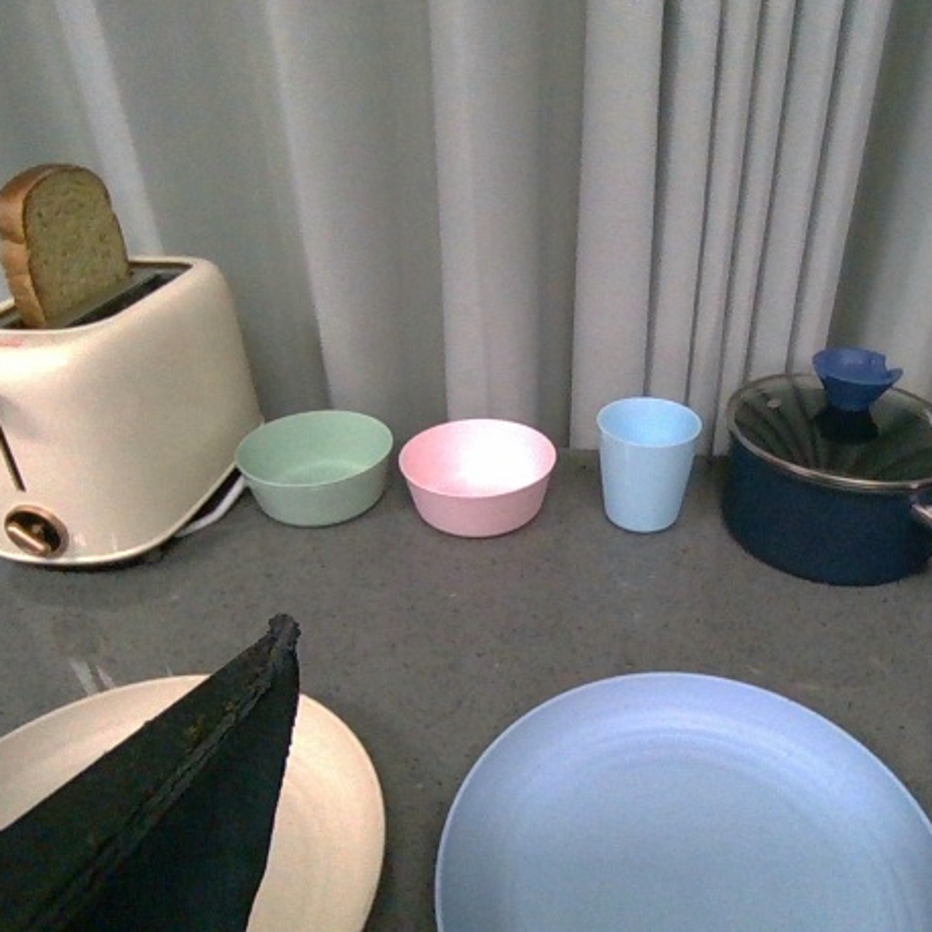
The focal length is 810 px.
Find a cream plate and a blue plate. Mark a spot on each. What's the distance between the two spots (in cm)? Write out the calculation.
Cream plate: at (326, 814), depth ~ 37.3 cm
Blue plate: at (703, 827), depth ~ 38.6 cm
Difference in the image plane ~ 17.7 cm
Depth difference = 38.6 - 37.3 = 1.3 cm
Straight-line distance = sqrt(difference in the image plane**2 + depth difference**2) = sqrt(17.7**2 + 1.3**2) = 17.7 cm
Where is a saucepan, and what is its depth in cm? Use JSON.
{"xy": [835, 528], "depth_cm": 52.9}
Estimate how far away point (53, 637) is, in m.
0.495
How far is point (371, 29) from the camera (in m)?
0.569
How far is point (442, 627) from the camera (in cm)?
51.0
